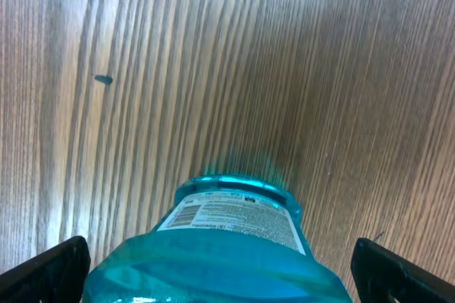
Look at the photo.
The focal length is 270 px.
fingers to the mouthwash bottle at pixel [224, 252] how far
In cm, please. Reply in plain English. The mouthwash bottle at pixel [224, 252] is 1.6 cm away.
